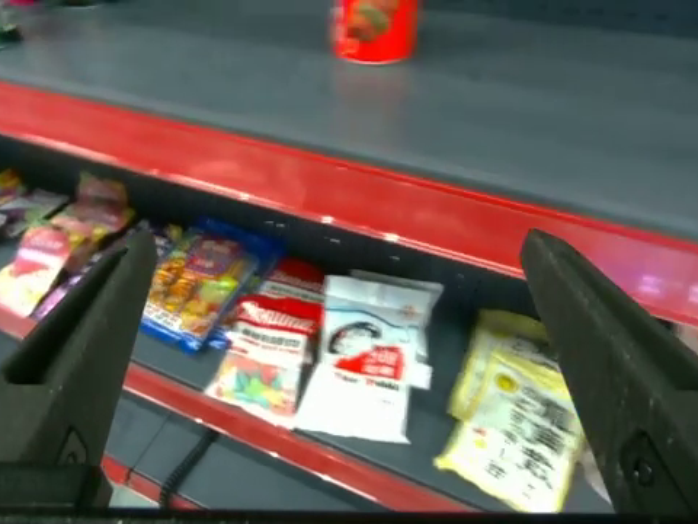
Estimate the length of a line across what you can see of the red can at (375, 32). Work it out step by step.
Actual span ≈ 6.4 cm
Endpoints: (333, 32), (415, 32)
Apparent span = 415 - 333 = 82 px
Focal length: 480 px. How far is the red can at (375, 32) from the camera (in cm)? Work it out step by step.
Distance = focal length * actual span / apparent span = 480 * 6.4 / 82 = 37.5 cm
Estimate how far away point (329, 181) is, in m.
0.286
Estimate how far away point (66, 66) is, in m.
0.389
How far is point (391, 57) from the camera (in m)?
0.380
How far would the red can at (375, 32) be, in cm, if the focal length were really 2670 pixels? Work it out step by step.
Distance = focal length * actual span / apparent span = 2670 * 6.4 / 82 = 208.4 cm
